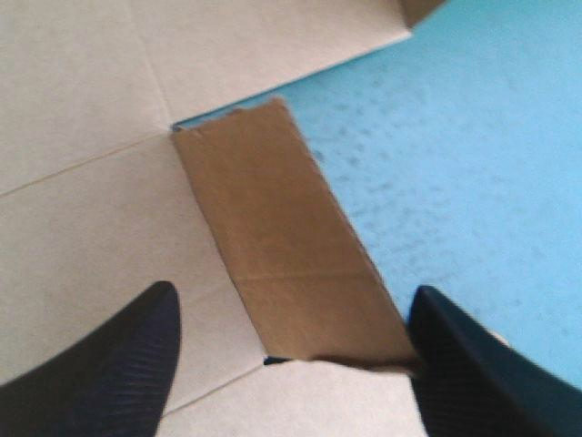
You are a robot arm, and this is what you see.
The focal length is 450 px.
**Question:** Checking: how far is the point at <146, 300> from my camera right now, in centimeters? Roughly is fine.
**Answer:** Approximately 10 centimeters

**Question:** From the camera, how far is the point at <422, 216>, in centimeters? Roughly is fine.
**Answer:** Approximately 20 centimeters

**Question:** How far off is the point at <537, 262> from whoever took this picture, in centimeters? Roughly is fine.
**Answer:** Approximately 22 centimeters

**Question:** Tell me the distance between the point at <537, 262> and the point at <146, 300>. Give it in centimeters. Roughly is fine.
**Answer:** Approximately 19 centimeters

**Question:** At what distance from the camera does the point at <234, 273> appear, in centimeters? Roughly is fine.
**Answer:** Approximately 17 centimeters

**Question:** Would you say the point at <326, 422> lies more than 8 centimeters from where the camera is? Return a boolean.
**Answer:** True

